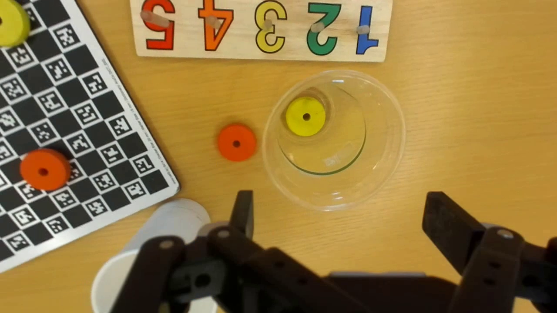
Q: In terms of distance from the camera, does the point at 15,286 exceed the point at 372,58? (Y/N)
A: Y
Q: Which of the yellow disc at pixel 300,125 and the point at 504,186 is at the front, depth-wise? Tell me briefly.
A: Looks like the yellow disc at pixel 300,125.
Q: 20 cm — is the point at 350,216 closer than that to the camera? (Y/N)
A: N
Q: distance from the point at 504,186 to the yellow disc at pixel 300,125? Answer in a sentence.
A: It comes to 24.9 cm.
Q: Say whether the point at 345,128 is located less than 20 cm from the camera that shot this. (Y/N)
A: N
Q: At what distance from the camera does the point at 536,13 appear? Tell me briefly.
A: Approximately 29.5 cm.
